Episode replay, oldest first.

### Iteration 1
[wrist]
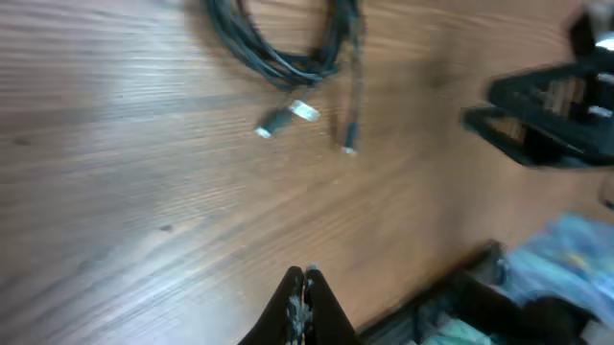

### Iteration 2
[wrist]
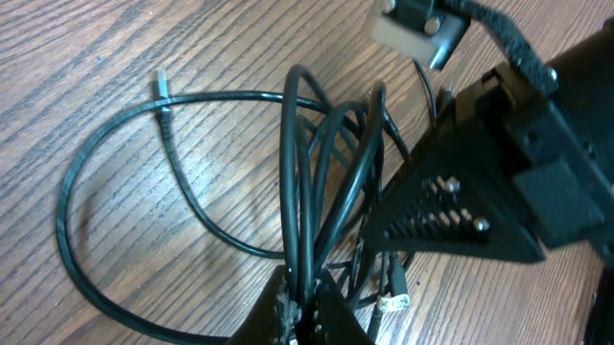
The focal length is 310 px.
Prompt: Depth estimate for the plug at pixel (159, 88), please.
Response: 19.2cm.

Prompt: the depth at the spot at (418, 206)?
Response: 14.6cm.

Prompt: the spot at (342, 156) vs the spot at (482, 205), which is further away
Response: The spot at (342, 156).

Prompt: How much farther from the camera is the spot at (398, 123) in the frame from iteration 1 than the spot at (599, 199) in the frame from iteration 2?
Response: 25.0cm.

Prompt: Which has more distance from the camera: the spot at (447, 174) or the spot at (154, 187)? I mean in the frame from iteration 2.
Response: The spot at (154, 187).

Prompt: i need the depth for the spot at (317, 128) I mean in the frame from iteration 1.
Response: 28.7cm.

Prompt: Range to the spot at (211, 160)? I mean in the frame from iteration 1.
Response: 23.7cm.

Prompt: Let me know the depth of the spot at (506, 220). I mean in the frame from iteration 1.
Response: 57.5cm.

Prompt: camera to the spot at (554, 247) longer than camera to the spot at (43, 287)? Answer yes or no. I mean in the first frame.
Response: Yes.

